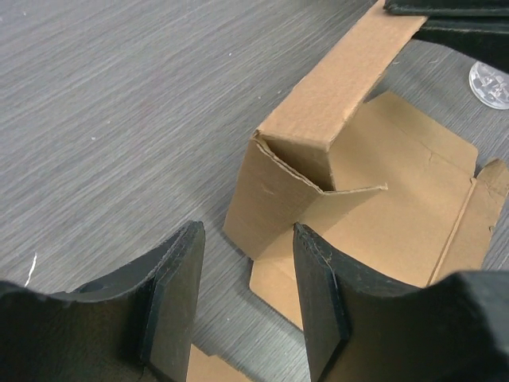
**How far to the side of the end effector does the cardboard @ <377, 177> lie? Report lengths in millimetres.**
117 millimetres right or so.

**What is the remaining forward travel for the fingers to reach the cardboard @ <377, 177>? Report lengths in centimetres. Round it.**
11 centimetres more.

